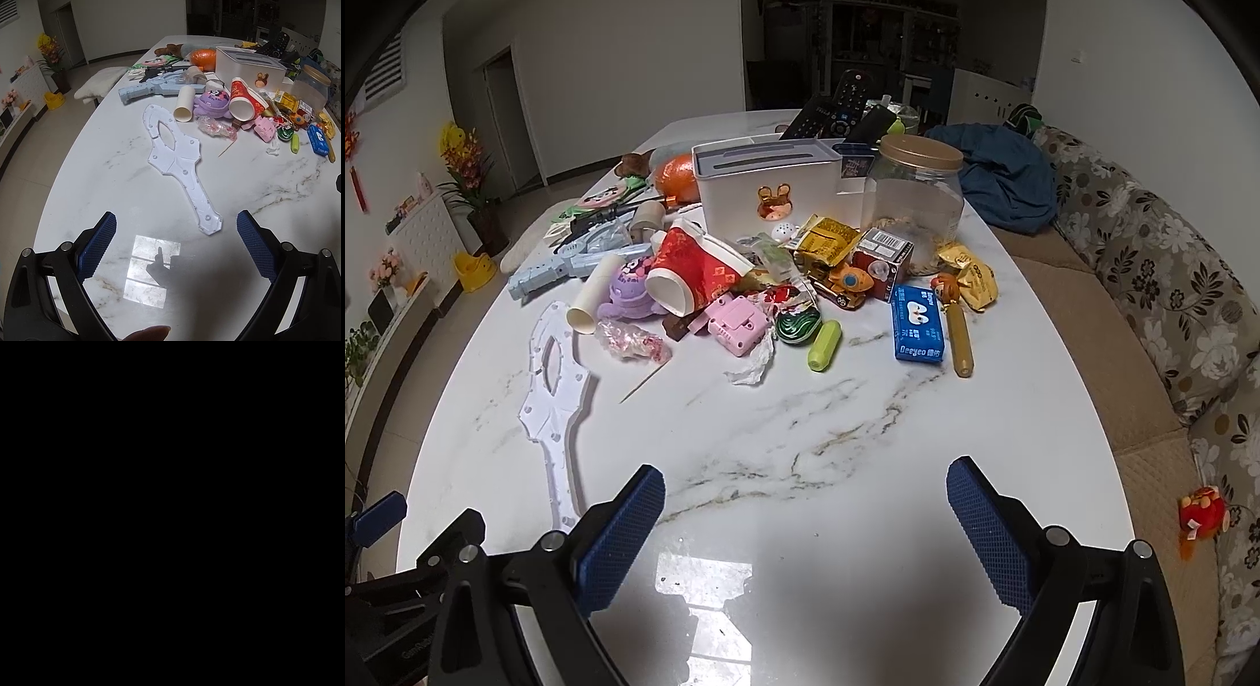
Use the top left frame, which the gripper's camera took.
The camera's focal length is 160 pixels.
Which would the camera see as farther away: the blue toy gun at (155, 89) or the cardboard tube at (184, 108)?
blue toy gun
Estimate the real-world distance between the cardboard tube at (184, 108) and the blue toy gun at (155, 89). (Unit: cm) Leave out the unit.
13.9
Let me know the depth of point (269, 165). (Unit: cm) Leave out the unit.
25.8
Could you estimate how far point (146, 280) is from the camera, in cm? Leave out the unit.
17.9
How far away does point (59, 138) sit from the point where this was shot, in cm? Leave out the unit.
145.0
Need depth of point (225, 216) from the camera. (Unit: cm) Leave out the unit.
22.0
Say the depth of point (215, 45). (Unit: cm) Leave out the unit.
70.9
